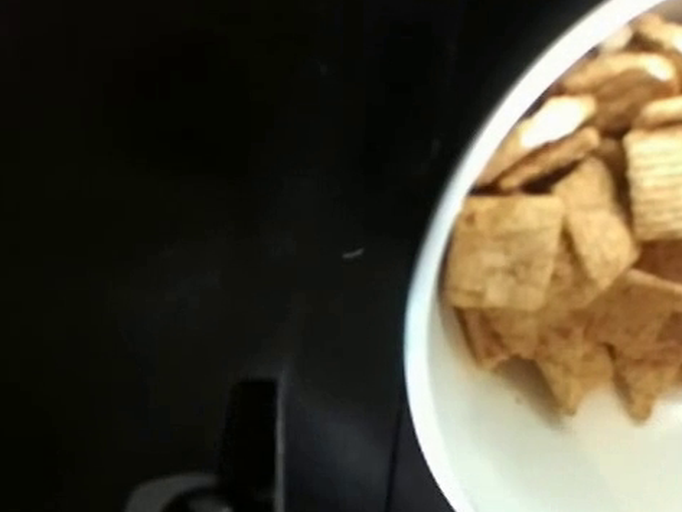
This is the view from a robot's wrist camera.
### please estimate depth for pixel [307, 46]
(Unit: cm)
About 19.9 cm.

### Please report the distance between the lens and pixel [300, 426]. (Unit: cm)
The depth is 23.1 cm.

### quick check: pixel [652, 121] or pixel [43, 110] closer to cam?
Closer: pixel [652, 121]

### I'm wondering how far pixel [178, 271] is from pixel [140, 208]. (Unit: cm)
~1.5 cm

